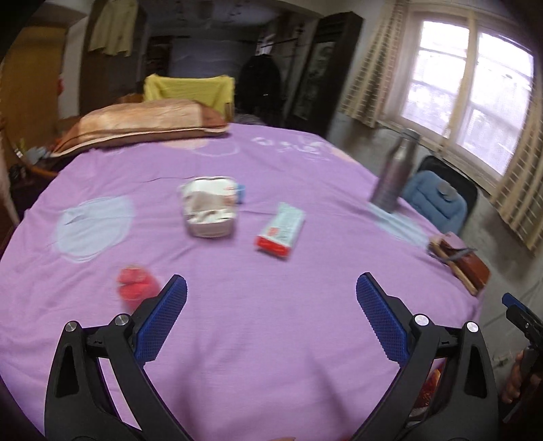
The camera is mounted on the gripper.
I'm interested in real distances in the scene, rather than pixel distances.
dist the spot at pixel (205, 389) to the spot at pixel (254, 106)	107.3 in
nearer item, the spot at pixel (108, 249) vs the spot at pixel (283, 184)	The spot at pixel (108, 249)
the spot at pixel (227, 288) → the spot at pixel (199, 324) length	2.2 in
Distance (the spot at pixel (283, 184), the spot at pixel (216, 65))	194.8 in
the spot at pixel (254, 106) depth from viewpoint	93.3 in
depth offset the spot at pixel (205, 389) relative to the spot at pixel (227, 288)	-3.8 in
